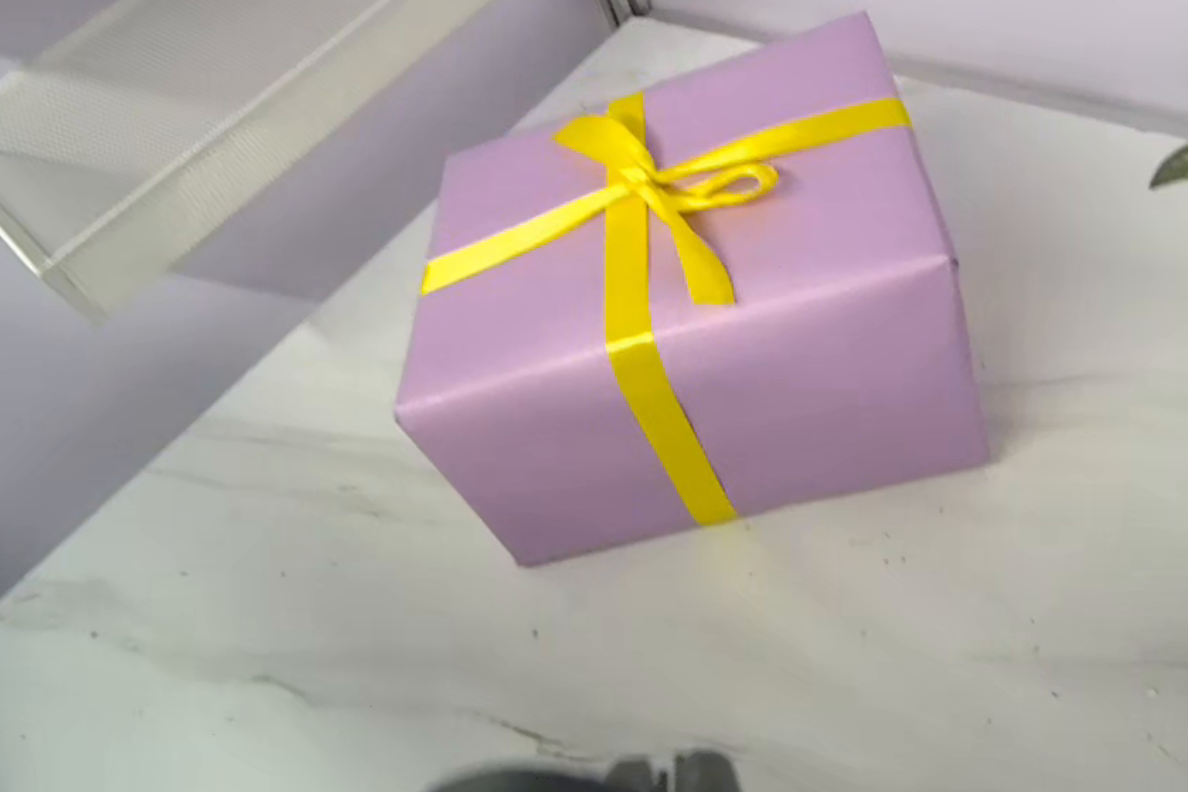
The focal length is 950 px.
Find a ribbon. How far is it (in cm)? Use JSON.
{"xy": [643, 190], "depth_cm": 42.4}
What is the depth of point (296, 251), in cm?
73.7
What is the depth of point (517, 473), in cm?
42.8
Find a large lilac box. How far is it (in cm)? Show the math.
Location: (823, 378)
Edges: (397, 412), (943, 230)
Size in the image = sqrt((943 - 397)**2 + (412 - 230)**2) = 576 px
Real size ~ 23.3 cm
Distance = focal length * real size / size in the image = 950 * 23.3 / 576 = 38.4 cm
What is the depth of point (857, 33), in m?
0.462
